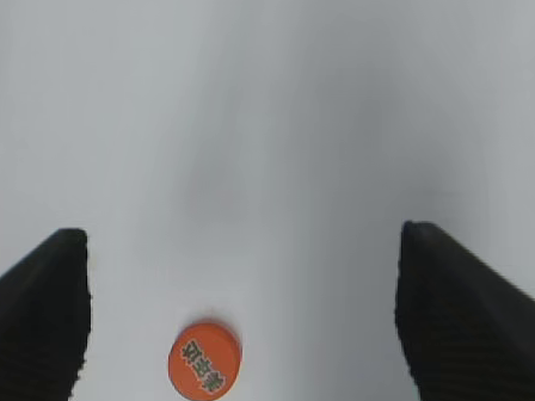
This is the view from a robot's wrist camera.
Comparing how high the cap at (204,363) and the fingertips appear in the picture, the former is lower.
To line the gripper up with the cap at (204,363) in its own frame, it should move 1.6 cm left and 10.7 cm down.
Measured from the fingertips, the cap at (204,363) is 13.6 cm away.
